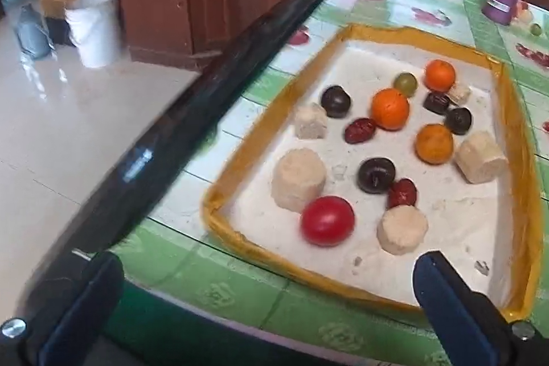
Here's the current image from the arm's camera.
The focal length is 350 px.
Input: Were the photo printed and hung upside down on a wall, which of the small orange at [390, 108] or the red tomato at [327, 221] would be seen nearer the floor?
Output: the small orange
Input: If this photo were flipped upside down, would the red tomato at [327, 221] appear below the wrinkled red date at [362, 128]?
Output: no
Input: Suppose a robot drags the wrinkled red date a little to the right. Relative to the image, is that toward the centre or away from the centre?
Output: away from the centre
